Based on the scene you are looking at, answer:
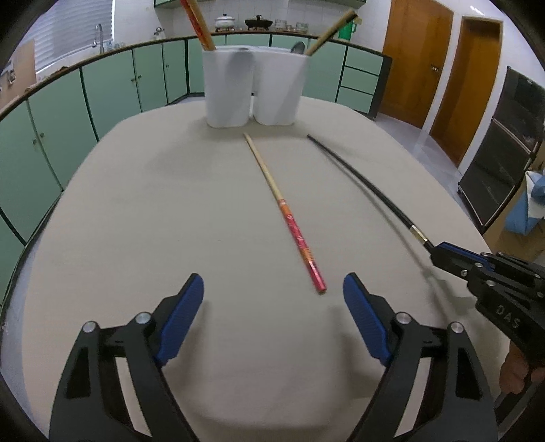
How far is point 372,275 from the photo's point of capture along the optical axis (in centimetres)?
14.6

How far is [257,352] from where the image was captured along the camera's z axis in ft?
0.350

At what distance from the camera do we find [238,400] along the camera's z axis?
0.085m

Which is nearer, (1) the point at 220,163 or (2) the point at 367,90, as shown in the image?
(1) the point at 220,163

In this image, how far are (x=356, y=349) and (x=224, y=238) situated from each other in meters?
0.126

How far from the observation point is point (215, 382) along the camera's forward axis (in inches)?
3.60

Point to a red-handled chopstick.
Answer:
(292, 225)

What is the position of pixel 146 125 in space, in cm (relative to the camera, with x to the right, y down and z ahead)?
(-22.8, -17.5, 29.6)

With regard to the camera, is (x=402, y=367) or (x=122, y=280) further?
(x=122, y=280)

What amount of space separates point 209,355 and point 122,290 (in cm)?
8.1

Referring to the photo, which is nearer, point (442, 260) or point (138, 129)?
point (442, 260)

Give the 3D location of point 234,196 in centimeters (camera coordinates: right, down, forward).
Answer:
(-3.6, -2.4, 19.1)

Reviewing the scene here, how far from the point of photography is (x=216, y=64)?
201 mm

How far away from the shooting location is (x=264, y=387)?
92mm

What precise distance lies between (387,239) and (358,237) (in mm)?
31

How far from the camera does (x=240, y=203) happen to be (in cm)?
18.6

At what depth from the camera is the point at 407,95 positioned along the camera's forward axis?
1932mm

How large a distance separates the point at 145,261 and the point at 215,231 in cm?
6.2
